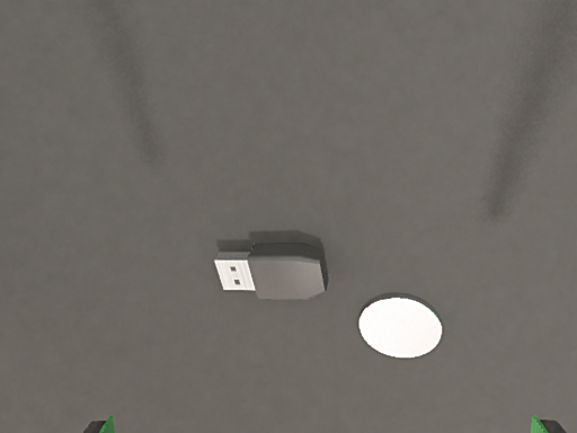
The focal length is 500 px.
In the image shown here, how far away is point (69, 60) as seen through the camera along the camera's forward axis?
0.137m

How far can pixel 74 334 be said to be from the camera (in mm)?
204

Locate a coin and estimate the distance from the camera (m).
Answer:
[400,326], 0.157 m

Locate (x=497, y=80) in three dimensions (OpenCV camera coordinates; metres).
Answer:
(0.048, -0.031, 0.114)

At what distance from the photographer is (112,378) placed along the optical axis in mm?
215

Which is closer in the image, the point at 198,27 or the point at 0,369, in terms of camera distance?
the point at 198,27

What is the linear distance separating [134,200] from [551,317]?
130 millimetres

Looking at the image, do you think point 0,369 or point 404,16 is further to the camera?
point 0,369

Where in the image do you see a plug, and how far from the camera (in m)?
(275, 271), 0.148 m

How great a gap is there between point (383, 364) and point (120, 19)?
13.4cm

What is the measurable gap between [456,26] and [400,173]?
0.125 feet

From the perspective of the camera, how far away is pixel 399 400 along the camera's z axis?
0.179 m

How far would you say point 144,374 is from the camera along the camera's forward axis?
20.8 centimetres

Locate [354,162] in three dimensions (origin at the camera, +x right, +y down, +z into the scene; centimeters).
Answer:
(1.8, -1.4, 13.3)

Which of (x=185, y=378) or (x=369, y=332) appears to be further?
(x=185, y=378)

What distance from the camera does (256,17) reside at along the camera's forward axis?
11.9cm

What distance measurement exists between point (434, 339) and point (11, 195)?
14.8cm

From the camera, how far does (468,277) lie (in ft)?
0.473

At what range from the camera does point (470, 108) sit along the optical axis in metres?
0.118
